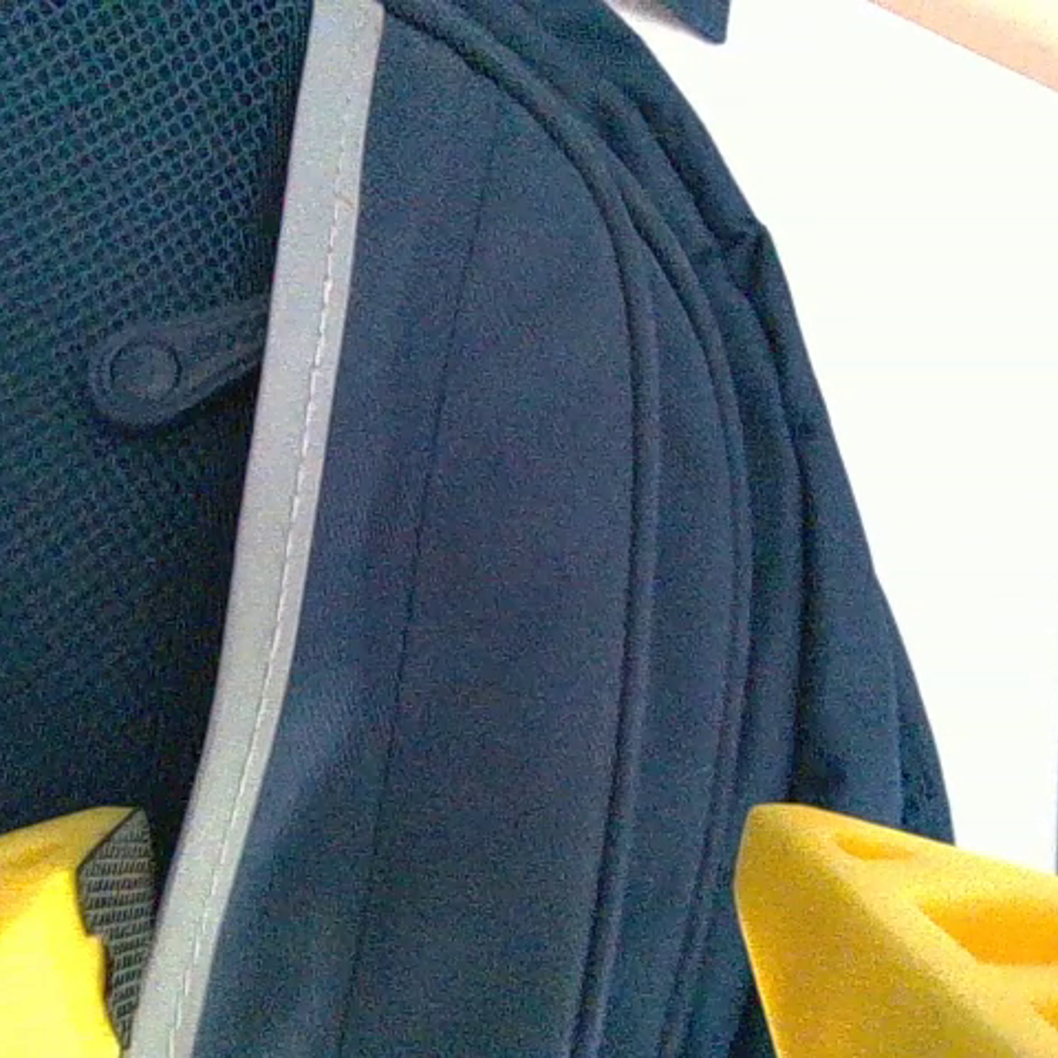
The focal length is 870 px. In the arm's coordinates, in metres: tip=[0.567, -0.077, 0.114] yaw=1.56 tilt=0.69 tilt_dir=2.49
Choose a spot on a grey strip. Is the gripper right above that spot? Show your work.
Grey strip: at (344, 42)
Going straight down, the gripper lands at: (399, 824)
Offset right in the picture ≈ -0.009 m
Offset up in the picture ≈ 0.094 m
Picture right, in the arm's axes = (cos(yaw), sin(yaw)) = (cos(1.56), sin(1.56)) = (0.011, 1.000)
Picture up, in the arm's axes = (-sin(yaw), cos(yaw)) = (-1.000, 0.011)
Move = offset right × picture right + offset up × picture up = -0.009 × (0.011, 1.000) + 0.094 × (-1.000, 0.011) = (-0.094, -0.008) m
Goal = tip + move = (0.567, -0.077) + (-0.094, -0.008) = (0.473, -0.085) m
Distance to move = √((-0.094)² + (-0.008)²) = 0.094 m
Lined up (within 0.02 m)? 0.094 ≥ 0.02, so no
